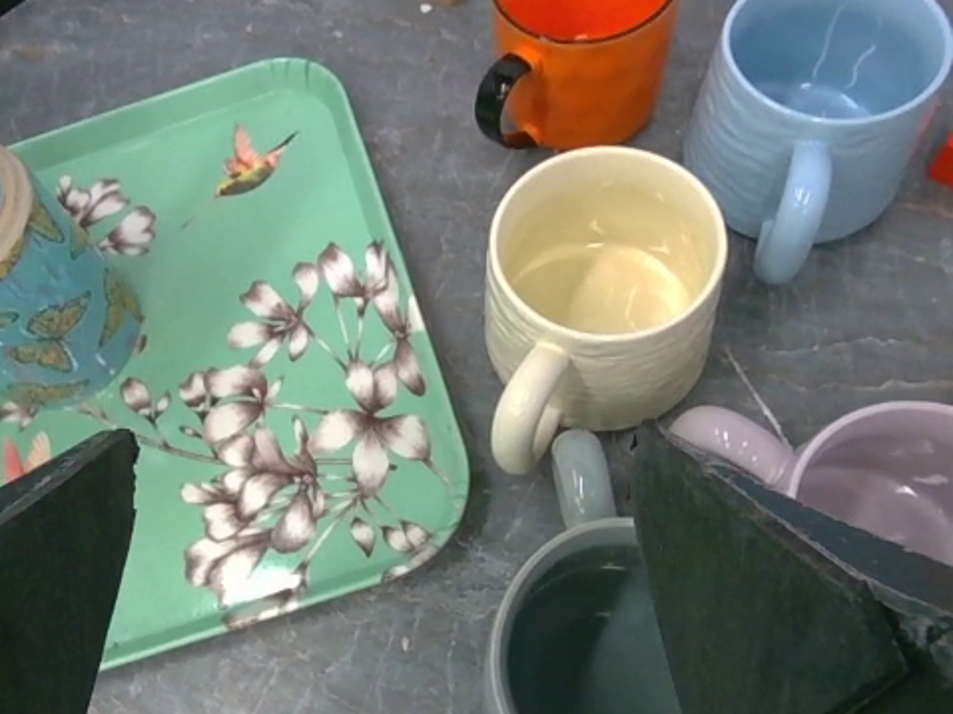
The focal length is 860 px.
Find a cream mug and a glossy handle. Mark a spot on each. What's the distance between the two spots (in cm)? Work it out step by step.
Cream mug: at (609, 242), depth ≈ 41.5 cm
Glossy handle: at (790, 228), depth ≈ 34.7 cm
Offset in the image plane ≈ 5.7 cm
Depth offset = 41.5 − 34.7 = 6.8 cm
Total distance = √(offset in the image plane² + depth offset²) = √(5.7² + 6.8²) = 8.9 cm
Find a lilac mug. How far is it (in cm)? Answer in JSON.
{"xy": [914, 471], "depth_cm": 33.2}
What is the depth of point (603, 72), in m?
0.397
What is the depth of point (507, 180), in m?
0.456
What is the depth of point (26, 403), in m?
0.438
